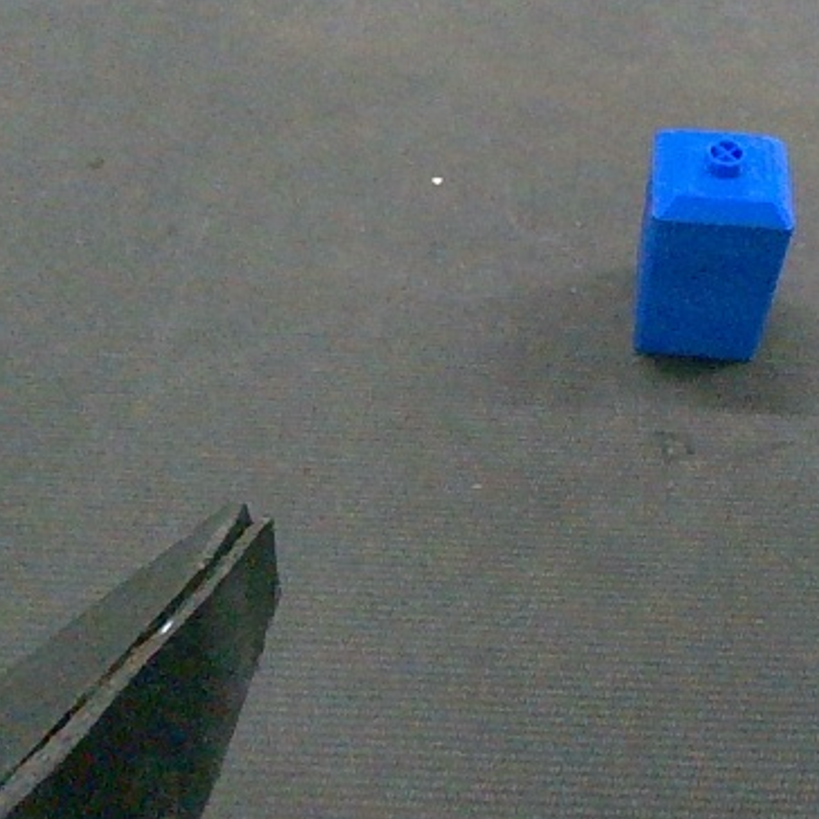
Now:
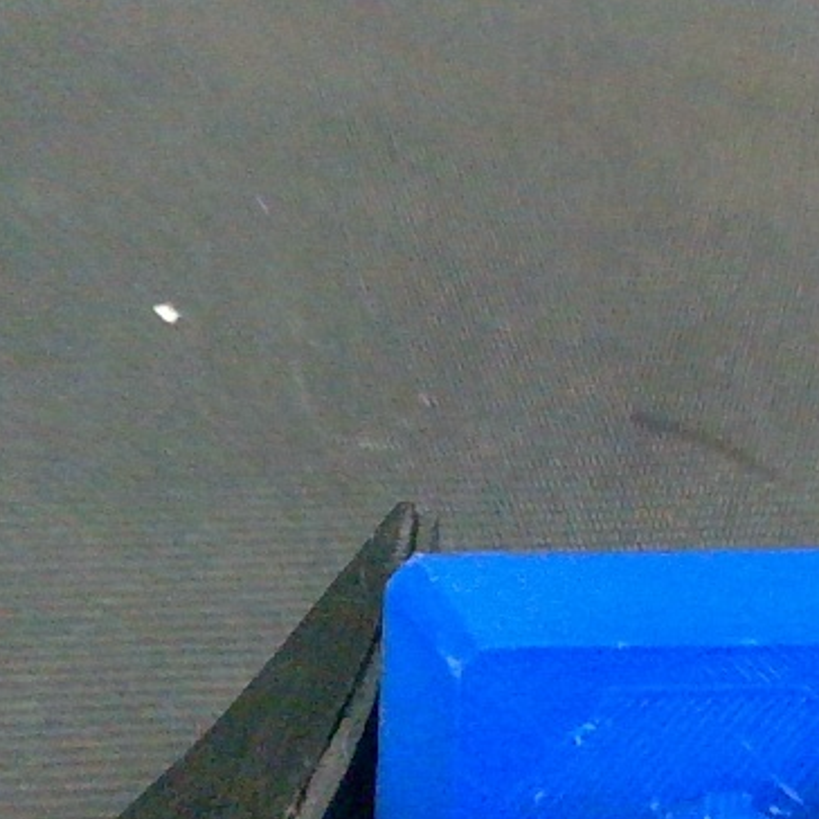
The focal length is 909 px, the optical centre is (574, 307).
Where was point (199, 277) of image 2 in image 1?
[454, 168]
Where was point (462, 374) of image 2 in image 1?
[597, 213]
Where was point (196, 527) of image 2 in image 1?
[456, 265]
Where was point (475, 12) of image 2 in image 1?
[604, 67]
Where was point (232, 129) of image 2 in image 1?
[471, 110]
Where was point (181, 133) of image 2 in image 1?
[443, 110]
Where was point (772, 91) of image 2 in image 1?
[773, 107]
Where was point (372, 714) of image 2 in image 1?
on the gripper
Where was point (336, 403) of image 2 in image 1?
[529, 221]
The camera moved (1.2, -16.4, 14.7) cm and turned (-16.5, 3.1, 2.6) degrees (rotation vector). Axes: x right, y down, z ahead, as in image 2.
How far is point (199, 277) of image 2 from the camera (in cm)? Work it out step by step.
In image 1: (454, 168)
Lens distortion: small
With the camera's turn undone = (454, 168) rotated by (16.5, -3.1, -2.6) degrees = (377, -116)
Disparity in y = -116 - 277 = -393 px
Pixels from centre = -116 - 307 = -423 px
Depth = (focal length * move down - pixels from centre * move ahead) / disparity = (909 * (-16.4) - (-423) * 14.7) / (-393) = (-14907.6 - (-6218.1)) / (-393) = -8689.5 / (-393) = 22.1 cm
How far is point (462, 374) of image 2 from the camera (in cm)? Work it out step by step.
In image 1: (597, 213)
Lens distortion: small
With the camera's turn undone = (597, 213) rotated by (16.5, -3.1, -2.6) degrees = (536, -68)
Disparity in y = -68 - 374 = -442 px
Pixels from centre = -68 - 307 = -375 px
Depth = (focal length * move down - pixels from centre * move ahead) / disparity = (909 * (-16.4) - (-375) * 14.7) / (-442) = (-14907.6 - (-5512.5)) / (-442) = -9395.1 / (-442) = 21.3 cm
